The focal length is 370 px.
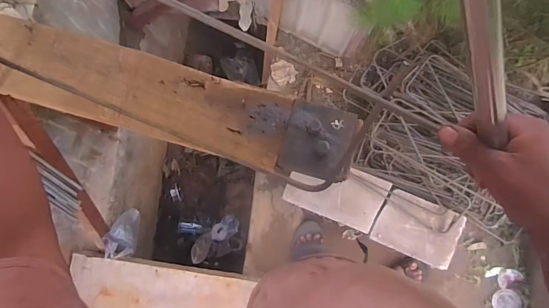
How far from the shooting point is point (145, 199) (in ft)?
5.408

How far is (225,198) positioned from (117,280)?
678 mm

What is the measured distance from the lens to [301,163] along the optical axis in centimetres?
51.9

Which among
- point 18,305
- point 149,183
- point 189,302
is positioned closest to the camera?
point 18,305

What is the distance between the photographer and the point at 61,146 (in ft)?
3.904

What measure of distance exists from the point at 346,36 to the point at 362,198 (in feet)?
1.787

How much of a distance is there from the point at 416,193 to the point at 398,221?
119 mm

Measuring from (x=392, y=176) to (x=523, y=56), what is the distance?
52.9 centimetres

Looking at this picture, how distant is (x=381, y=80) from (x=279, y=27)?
41.5cm

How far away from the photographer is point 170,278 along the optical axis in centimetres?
127.1

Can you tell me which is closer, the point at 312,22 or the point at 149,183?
the point at 312,22

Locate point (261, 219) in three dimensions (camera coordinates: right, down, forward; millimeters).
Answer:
(-49, 241, 1359)

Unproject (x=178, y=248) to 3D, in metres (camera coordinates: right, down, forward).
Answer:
(-0.472, 0.465, 1.803)

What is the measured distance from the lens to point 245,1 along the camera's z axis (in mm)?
1287

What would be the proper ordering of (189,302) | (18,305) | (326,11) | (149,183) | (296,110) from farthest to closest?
1. (149,183)
2. (189,302)
3. (326,11)
4. (296,110)
5. (18,305)

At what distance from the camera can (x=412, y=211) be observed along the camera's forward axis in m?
1.246

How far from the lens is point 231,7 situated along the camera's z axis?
135.9 cm

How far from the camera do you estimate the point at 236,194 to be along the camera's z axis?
1.807 m

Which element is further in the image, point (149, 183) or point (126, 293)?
point (149, 183)

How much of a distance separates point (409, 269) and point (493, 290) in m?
0.267

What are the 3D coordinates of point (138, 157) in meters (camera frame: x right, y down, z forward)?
(-0.593, 0.015, 1.596)

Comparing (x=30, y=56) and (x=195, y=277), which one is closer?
(x=30, y=56)

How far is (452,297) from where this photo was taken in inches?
49.87
